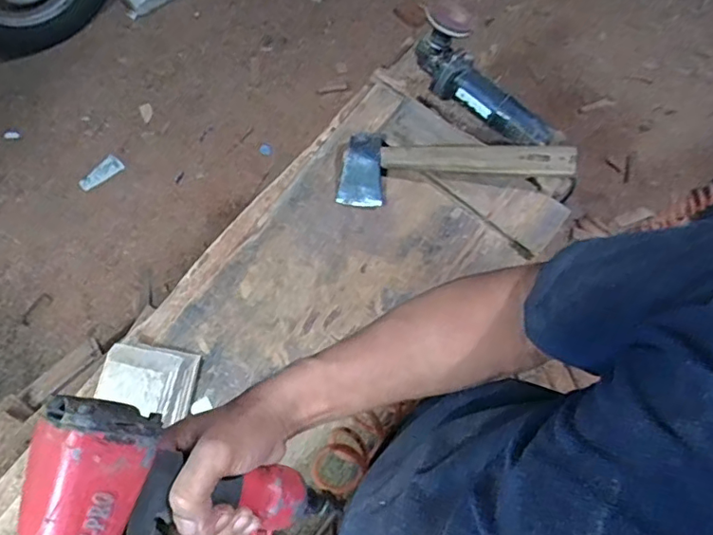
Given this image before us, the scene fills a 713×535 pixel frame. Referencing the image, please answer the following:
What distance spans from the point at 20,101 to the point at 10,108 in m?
0.040

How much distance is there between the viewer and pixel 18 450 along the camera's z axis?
1237mm

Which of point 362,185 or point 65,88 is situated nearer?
point 362,185

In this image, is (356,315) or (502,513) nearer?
(502,513)

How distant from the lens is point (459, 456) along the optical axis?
1.315 ft

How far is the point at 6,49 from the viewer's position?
1.889 metres

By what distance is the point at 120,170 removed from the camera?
1.806 meters

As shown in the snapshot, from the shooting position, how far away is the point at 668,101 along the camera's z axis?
2.070m

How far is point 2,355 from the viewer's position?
167.6cm

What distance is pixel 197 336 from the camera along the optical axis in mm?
846

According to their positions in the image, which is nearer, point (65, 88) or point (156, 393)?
point (156, 393)

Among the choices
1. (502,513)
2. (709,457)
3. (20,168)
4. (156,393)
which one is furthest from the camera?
(20,168)

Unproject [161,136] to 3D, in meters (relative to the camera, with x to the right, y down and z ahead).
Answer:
(-0.660, -0.443, 1.873)

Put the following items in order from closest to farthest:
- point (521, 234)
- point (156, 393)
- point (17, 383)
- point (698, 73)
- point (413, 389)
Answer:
point (413, 389)
point (156, 393)
point (521, 234)
point (17, 383)
point (698, 73)

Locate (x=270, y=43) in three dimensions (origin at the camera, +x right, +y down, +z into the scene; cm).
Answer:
(-30.4, -79.0, 196.9)

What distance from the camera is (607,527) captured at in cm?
23.1

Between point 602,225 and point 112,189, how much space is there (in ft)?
5.193

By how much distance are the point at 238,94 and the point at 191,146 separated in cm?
24.6

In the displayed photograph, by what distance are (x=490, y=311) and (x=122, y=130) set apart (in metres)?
1.750

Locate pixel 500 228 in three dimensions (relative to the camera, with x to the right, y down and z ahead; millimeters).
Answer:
(226, -62, 884)

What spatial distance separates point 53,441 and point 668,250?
0.366 m

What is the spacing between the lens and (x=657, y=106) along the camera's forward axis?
6.725ft

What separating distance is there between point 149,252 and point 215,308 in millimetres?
1021
